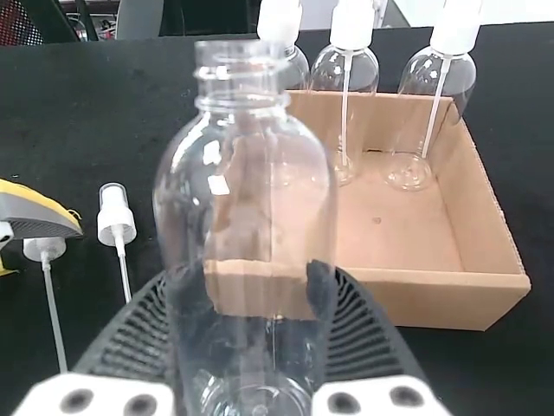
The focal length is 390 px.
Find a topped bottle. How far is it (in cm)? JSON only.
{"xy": [441, 69], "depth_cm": 21.5}
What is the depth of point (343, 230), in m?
0.246
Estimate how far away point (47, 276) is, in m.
0.235
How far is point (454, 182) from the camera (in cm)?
24.3
